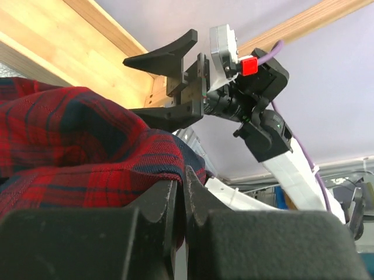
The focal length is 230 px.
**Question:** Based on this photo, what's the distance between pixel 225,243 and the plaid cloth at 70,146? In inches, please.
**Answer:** around 7.4 in

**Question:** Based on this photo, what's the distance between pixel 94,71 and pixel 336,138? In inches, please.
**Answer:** around 26.1 in

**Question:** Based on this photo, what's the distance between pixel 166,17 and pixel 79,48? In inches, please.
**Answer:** around 9.3 in

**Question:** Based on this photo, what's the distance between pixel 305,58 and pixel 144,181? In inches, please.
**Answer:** around 22.6 in

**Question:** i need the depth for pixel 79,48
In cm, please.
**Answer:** around 50.7 cm

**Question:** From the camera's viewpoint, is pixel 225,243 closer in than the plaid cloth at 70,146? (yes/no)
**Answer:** yes

